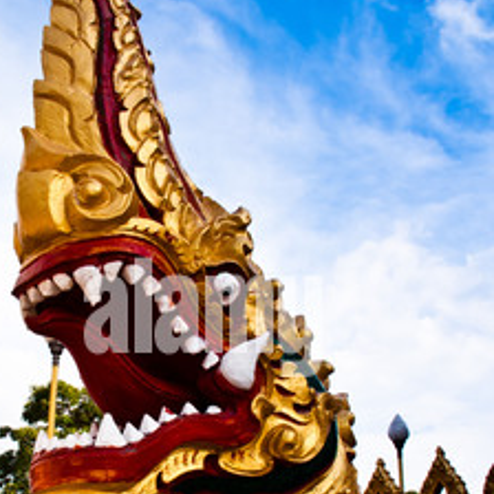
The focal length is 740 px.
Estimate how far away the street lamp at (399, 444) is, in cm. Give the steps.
Edges: (400, 415), (400, 490)
Actual span ≈ 37.0 cm
Apparent span = 490 − 415 = 75 px
Depth = focal length × actual span ÷ apparent span = 740 × 37.0 ÷ 75 = 365.1 cm
